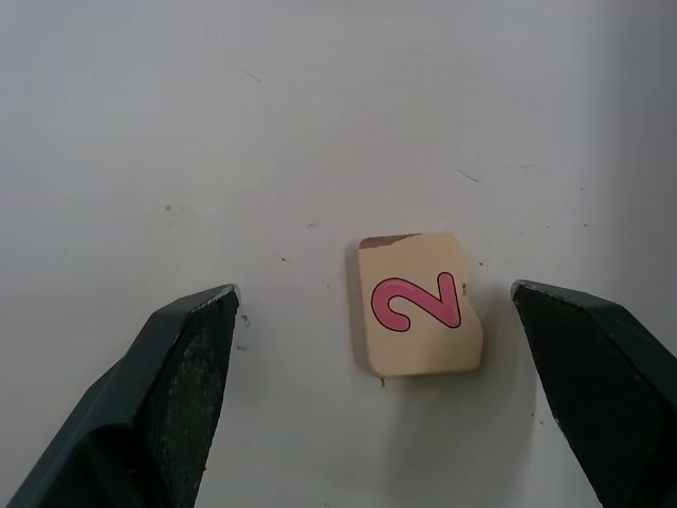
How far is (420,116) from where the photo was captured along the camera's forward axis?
0.395 ft

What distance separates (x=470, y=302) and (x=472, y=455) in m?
0.034

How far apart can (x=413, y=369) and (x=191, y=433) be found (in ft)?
0.158

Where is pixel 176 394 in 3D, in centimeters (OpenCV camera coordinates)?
(-2.6, 2.2, 6.6)

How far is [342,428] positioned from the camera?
9.0 cm

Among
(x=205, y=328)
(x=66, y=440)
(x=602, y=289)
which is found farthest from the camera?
(x=602, y=289)

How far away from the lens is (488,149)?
117 mm

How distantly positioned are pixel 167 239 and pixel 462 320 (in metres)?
0.075

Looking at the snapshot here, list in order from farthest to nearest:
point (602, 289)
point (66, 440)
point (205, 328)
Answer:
1. point (602, 289)
2. point (205, 328)
3. point (66, 440)

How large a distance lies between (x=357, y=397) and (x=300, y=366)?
14 mm

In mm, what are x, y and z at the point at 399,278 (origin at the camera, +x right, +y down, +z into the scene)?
(15, 6, 102)

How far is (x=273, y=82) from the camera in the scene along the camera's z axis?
0.123 m

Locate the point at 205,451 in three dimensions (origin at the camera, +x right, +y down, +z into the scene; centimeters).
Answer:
(-2.5, 3.8, 7.9)

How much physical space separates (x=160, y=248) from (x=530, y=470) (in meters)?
0.099

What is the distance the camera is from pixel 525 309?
94 millimetres

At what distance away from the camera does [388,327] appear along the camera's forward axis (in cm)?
9.8

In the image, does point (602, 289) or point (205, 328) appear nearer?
point (205, 328)

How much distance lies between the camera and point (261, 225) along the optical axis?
10.7 cm

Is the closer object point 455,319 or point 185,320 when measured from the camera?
point 185,320

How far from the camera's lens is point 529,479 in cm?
8.7

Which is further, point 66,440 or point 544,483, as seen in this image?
point 544,483

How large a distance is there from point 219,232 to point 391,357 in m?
0.052

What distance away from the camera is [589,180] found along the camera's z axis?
0.115 meters
